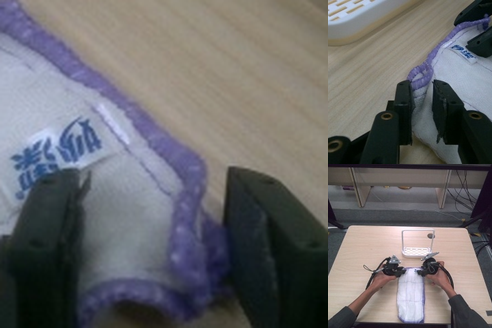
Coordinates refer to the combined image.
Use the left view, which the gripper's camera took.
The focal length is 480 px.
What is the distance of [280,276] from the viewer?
0.239 feet

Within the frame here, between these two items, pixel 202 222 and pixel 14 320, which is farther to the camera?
pixel 202 222

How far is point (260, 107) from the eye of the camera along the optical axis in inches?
5.10

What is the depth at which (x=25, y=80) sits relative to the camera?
104 mm

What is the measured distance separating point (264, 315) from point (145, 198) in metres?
0.030

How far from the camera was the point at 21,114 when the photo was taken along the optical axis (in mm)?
99

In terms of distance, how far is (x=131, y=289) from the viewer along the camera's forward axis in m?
0.086

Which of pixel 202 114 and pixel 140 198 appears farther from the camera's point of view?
pixel 202 114

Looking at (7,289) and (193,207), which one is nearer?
(7,289)

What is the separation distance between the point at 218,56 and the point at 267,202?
0.216 feet

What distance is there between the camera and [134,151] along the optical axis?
0.096 m

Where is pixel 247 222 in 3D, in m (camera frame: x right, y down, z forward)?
(0.014, 0.010, 0.084)

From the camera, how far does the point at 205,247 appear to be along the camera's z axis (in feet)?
0.295

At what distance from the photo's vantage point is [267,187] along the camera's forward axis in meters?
0.084

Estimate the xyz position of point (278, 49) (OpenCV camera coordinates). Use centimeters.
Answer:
(3.1, -3.1, 13.6)

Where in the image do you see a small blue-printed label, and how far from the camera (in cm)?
(54,154), 9.5 cm

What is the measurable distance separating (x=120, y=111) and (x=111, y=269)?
32 millimetres

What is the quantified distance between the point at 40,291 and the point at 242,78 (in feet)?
0.281
